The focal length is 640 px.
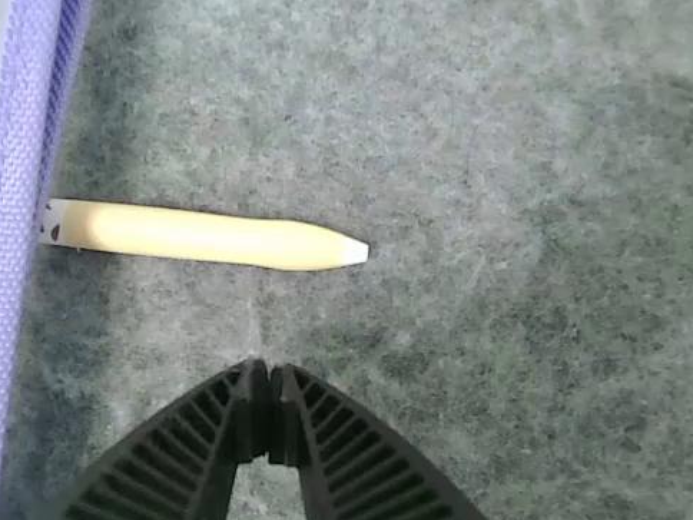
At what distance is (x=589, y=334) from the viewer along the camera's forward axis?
0.482 feet

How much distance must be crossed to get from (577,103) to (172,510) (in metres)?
0.132

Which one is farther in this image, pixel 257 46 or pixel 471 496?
pixel 257 46

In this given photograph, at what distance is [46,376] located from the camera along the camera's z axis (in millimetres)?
148

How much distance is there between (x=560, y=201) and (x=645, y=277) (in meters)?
0.025

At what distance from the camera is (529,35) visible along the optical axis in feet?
0.550

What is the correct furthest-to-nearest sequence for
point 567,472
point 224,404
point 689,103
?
point 689,103 > point 567,472 > point 224,404

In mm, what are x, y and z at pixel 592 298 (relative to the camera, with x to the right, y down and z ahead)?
(56, 9, 149)

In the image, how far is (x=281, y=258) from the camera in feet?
0.491

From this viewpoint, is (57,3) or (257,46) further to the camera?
(257,46)

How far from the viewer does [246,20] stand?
17.0cm

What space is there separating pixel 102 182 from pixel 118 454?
0.084 m

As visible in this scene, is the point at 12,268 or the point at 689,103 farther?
the point at 689,103

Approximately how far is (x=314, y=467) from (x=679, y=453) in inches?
3.40

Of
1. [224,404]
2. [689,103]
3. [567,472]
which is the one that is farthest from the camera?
[689,103]

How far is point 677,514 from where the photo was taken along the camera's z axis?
5.38 inches

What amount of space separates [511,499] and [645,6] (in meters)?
0.126

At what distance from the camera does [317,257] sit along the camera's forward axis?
5.90 inches

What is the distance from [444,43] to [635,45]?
0.047m

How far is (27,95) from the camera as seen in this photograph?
13.4cm

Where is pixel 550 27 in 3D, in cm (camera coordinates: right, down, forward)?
(5.2, -5.9, 16.8)

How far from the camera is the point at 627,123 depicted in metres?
0.160

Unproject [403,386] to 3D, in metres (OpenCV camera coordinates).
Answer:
(0.013, 0.028, 0.145)
